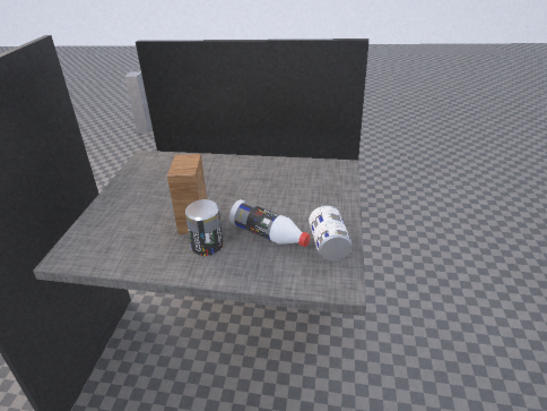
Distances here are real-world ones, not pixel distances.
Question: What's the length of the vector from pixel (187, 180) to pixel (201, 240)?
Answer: 13.6 cm.

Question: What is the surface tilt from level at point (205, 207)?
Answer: 0 deg.

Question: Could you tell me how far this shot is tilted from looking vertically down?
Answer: 54 deg.

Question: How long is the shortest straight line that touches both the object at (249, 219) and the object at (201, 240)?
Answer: 4.1 cm.

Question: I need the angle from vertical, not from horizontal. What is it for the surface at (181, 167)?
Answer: 90 deg.

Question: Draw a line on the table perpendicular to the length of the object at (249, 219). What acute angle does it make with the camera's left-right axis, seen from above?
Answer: 55 deg.

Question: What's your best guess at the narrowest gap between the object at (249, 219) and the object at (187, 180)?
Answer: 6.3 cm.

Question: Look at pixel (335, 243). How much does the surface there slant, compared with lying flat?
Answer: 89 deg.

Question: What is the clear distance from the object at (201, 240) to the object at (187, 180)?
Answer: 1.0 cm.

